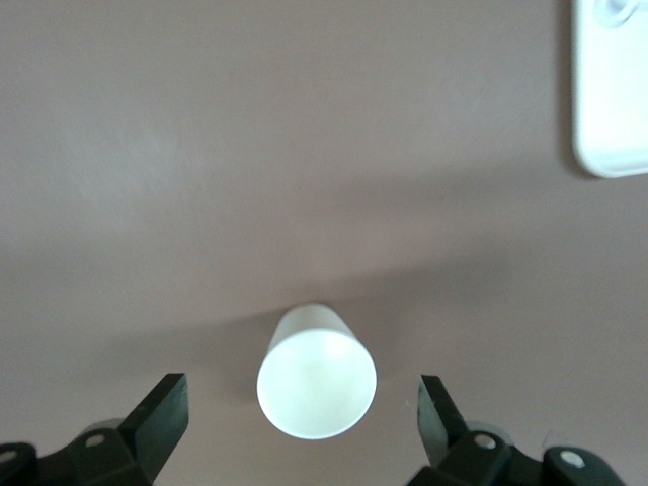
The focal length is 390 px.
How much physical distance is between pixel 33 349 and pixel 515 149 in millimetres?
425

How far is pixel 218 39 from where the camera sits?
0.936 ft

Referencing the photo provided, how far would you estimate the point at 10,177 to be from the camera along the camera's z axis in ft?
0.951

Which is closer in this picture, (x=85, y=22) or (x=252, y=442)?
(x=85, y=22)

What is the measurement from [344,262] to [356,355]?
0.294 ft

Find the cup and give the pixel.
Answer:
(316, 373)

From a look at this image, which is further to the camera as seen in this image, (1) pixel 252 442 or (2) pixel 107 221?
(1) pixel 252 442

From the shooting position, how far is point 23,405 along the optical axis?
323 millimetres

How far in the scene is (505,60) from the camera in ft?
1.003

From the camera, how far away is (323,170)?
0.309 metres

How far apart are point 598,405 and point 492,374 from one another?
0.380ft

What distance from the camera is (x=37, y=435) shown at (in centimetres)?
32.9

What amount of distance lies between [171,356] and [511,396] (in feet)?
1.005

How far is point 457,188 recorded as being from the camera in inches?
12.63

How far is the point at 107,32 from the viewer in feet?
0.912

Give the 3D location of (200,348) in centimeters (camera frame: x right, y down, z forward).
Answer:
(-10.5, 8.5, 32.7)

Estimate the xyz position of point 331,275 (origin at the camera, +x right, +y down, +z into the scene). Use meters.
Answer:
(0.004, 0.024, 0.325)
